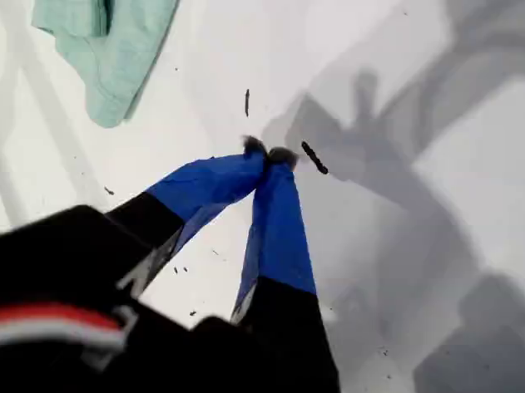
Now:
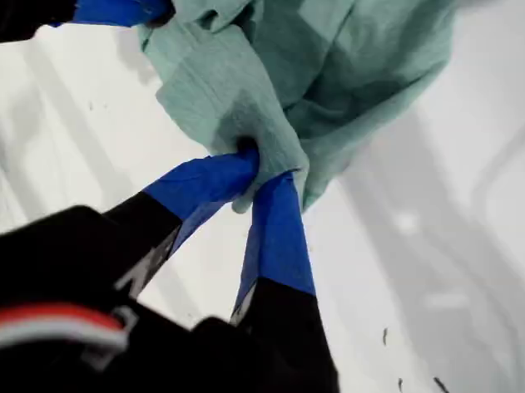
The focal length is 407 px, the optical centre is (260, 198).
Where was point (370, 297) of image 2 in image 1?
[212, 51]
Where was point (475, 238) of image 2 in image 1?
out of view
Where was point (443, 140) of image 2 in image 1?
out of view
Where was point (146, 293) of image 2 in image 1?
[40, 146]
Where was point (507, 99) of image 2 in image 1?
out of view
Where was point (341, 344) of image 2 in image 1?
[190, 144]
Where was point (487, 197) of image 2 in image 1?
out of view
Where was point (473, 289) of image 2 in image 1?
out of view
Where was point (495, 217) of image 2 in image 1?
out of view
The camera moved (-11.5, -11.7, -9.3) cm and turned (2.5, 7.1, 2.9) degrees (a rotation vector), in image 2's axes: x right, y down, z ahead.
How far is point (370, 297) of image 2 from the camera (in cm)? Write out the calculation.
Match in image 1: (212, 51)
Lens distortion: small
With the camera's turn undone = (212, 51) rotated by (-2.5, -7.1, -2.9) degrees = (154, 71)
Shift in y = 71 - 297 = -226 px
Pixels from centre = 71 - 198 = -127 px
Depth = (focal length * move down - pixels from centre * move ahead) / shift = (407 * (-11.7) - (-127) * (-9.3)) / (-226) = (-4761.9 - 1181.1) / (-226) = -5943 / (-226) = 26.3 cm
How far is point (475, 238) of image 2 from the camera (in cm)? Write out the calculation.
Match in image 1: out of view, so can't triangulate
Depth by eye ≈ 21.8 cm
